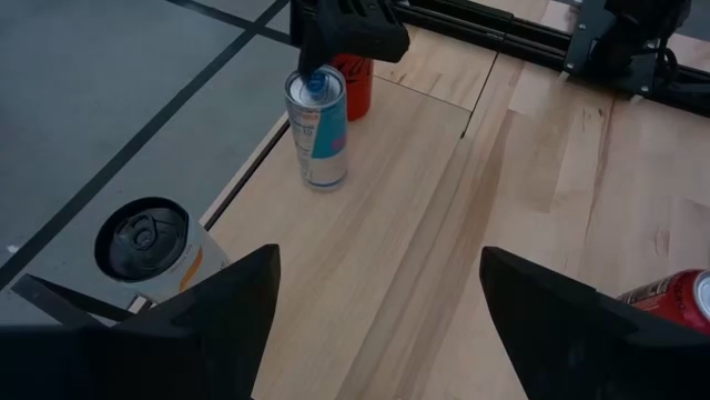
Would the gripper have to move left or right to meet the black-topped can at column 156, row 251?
My answer: left.

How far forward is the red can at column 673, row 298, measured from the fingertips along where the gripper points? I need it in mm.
Looks like 149 mm.

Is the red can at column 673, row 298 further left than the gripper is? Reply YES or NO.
NO.

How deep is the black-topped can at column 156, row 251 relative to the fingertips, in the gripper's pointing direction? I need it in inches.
About 3.4 in, forward only.

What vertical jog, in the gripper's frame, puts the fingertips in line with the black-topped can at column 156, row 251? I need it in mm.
Move the gripper 41 mm down.

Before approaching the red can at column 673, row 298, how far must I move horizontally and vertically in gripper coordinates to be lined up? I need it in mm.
It's 246 mm right and 115 mm down in the gripper's frame.

